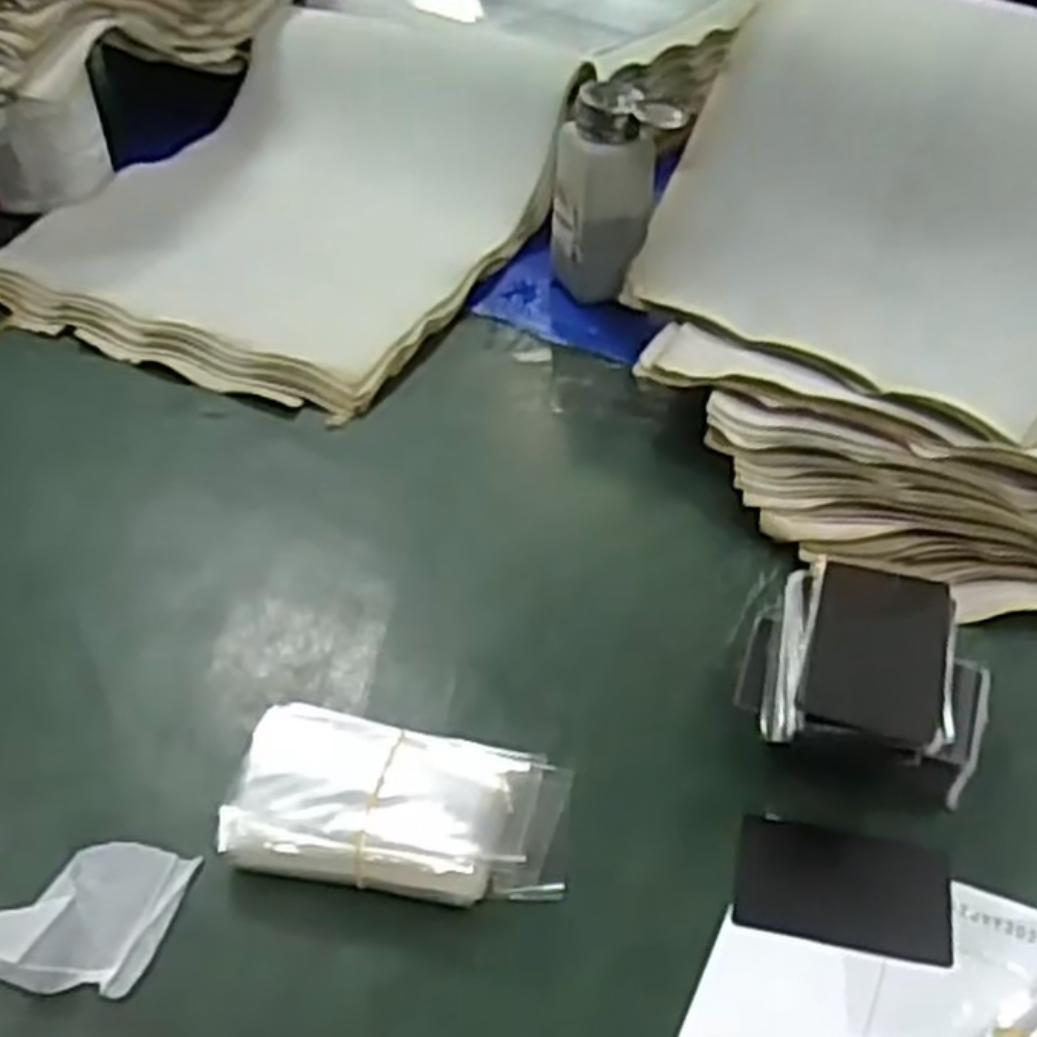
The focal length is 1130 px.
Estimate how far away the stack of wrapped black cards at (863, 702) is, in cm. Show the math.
Edges: (749, 625), (988, 713)
Physical size ≈ 10.8 cm
Size in pixels = √((988 - 749)² + (713 - 625)²) = 255 px
Distance from the camera = focal length · physical size / size in pixels = 1130 · 10.8 / 255 = 47.9 cm
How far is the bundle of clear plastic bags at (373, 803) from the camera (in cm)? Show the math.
Edges: (217, 823), (562, 883)
Physical size ≈ 13.6 cm
Size in pixels = √((562 - 217)² + (883 - 823)²) = 350 px
Distance from the camera = focal length · physical size / size in pixels = 1130 · 13.6 / 350 = 43.9 cm
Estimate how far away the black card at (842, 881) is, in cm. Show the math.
Edges: (735, 868), (951, 910)
Physical size ≈ 8.8 cm
Size in pixels = √((951 - 735)² + (910 - 868)²) = 220 px
Distance from the camera = focal length · physical size / size in pixels = 1130 · 8.8 / 220 = 45.2 cm
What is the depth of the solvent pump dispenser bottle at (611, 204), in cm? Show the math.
Edges: (636, 83), (563, 288)
Physical size ≈ 13.7 cm
Size in pixels = √((636 - 563)² + (288 - 83)²) = 218 px
Distance from the camera = focal length · physical size / size in pixels = 1130 · 13.7 / 218 = 71.0 cm
